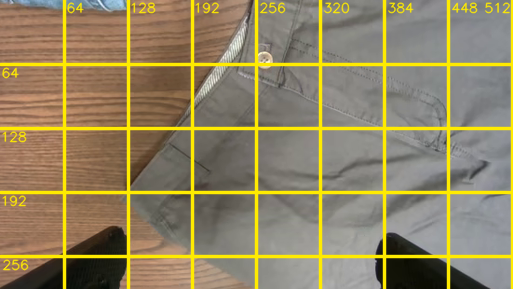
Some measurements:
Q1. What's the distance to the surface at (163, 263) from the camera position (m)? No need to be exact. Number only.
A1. 0.34

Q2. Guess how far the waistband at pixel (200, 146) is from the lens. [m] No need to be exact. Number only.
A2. 0.30

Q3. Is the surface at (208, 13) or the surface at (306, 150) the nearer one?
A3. surface at (208, 13)

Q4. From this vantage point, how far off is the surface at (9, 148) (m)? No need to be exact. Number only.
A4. 0.30

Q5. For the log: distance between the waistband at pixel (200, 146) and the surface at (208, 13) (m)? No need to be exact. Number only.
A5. 0.12

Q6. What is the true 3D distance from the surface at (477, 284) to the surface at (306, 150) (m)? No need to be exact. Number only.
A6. 0.24

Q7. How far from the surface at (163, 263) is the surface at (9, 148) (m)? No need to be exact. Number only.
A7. 0.20

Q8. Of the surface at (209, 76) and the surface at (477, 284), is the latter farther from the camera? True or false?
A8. False

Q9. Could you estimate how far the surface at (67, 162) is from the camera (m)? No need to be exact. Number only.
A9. 0.30

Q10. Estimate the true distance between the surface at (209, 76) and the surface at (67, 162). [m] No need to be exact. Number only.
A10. 0.17

